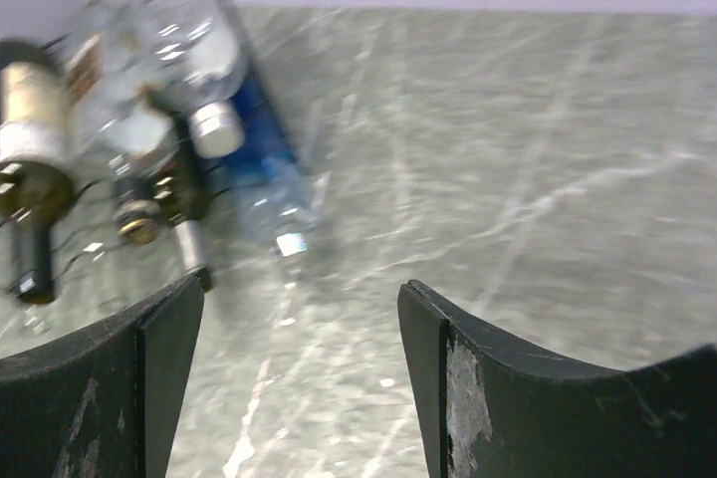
Which direction, right or left as seen in the image, should the silver cap seen at (x=216, y=131) be nudged to get it farther from the bottle seen at (x=28, y=171)?
[a] left [b] right
=> b
The bottle seen at (x=28, y=171) lands on which side, right or left, if the image is flipped top-to-bottom?
[a] left [b] right
=> a
